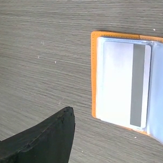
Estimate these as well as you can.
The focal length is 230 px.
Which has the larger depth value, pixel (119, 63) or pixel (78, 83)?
Pixel (78, 83).
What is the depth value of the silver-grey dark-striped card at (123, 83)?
242 mm.
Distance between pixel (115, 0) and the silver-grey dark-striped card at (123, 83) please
87 mm.
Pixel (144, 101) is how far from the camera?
227 mm.
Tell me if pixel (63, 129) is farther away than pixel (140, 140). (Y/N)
N.
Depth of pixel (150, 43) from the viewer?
213 mm.
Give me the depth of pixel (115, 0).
243 mm.
